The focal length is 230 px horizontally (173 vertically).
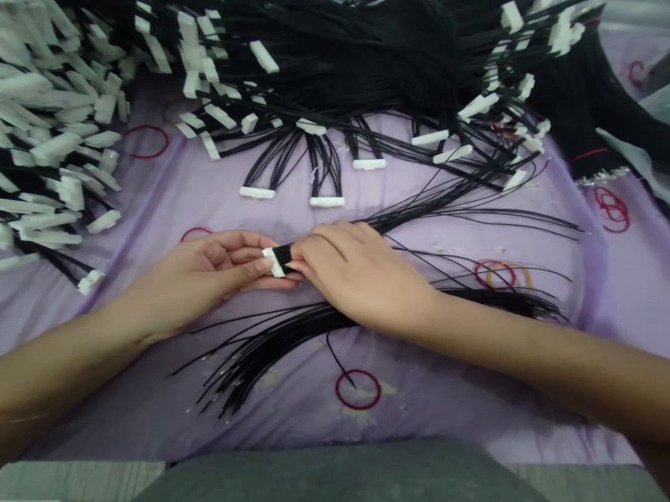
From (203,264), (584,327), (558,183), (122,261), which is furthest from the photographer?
(558,183)

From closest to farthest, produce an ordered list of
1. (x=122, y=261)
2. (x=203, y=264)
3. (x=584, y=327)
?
(x=203, y=264) → (x=122, y=261) → (x=584, y=327)

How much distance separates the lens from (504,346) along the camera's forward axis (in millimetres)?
153

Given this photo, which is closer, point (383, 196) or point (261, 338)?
point (261, 338)

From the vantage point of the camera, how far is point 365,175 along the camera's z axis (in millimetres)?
229

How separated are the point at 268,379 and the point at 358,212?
203mm

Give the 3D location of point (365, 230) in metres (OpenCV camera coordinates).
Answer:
(0.022, -0.020, 0.174)

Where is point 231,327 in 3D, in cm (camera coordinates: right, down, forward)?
(-8.8, 8.5, 18.5)

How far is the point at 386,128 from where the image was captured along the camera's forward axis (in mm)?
243

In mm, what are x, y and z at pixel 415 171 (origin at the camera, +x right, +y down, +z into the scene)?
(81, -109, 241)

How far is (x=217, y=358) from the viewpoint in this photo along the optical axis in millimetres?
175

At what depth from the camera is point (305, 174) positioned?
0.717 ft

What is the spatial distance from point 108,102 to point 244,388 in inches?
13.01

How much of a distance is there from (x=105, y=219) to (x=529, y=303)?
1.264ft

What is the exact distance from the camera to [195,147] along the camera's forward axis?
0.208 meters

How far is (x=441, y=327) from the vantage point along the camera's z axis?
0.496 ft

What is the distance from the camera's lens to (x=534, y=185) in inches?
10.07

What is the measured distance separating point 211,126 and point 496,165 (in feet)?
0.951

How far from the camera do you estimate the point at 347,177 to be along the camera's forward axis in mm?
227

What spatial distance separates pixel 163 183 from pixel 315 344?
235 mm

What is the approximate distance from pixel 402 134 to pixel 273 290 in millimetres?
247

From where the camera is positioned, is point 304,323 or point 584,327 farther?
point 584,327
